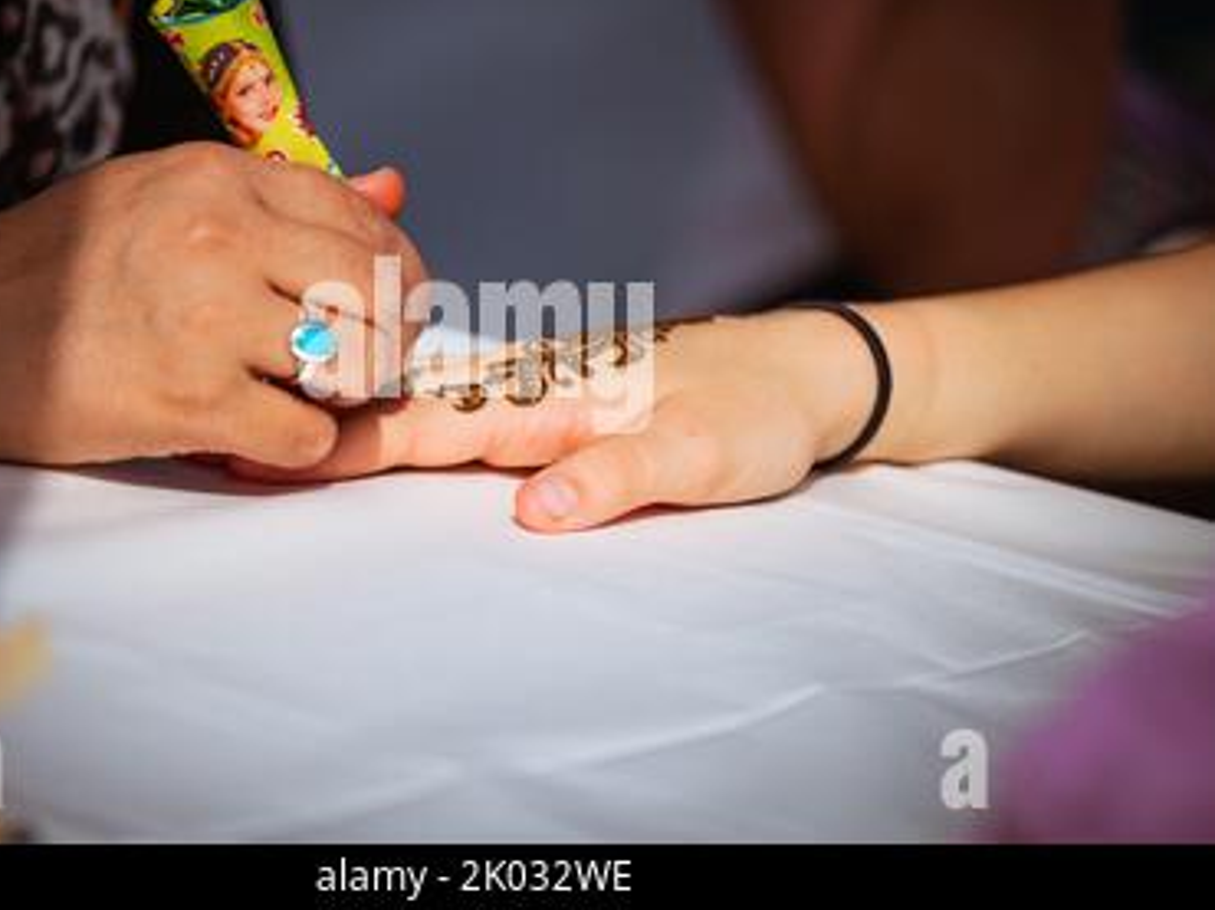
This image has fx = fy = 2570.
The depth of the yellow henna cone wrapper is 73.3 centimetres.
